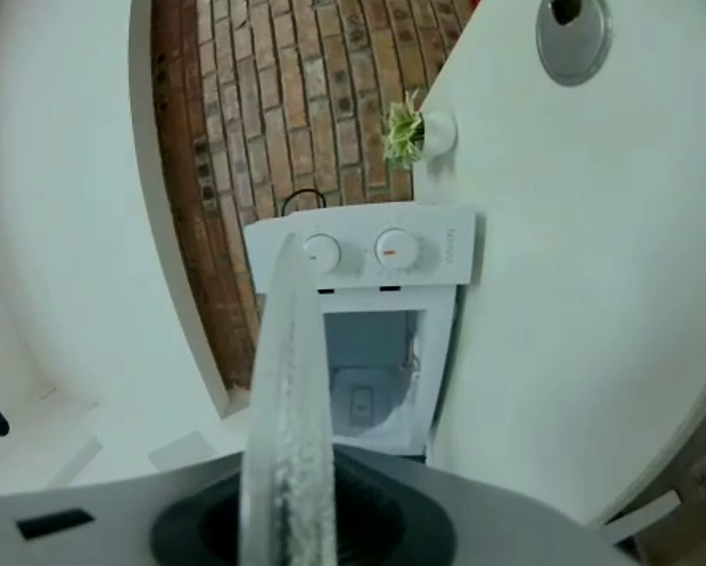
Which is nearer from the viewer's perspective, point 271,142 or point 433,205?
point 433,205

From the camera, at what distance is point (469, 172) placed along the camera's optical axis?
270 millimetres

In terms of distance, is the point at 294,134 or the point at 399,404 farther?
the point at 294,134

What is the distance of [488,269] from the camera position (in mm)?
245

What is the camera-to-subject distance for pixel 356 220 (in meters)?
0.236

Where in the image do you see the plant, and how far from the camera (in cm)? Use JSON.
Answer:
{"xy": [404, 129], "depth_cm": 29.3}

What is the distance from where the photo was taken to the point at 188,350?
1.945ft

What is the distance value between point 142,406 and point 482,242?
1228mm

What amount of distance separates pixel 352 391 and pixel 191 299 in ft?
1.813

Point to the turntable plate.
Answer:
(288, 383)

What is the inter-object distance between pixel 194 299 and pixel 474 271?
0.800 metres

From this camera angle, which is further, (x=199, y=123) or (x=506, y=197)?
(x=199, y=123)

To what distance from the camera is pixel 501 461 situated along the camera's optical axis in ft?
0.563

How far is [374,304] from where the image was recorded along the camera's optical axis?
299mm

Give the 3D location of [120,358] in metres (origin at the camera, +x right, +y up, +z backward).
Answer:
(-0.880, -0.257, -0.618)

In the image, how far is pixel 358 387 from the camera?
57.9cm

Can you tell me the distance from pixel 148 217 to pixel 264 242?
0.506 m

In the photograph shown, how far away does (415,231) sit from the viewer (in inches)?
9.43

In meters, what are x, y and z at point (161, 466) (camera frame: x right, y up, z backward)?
(-0.674, -0.649, -0.528)
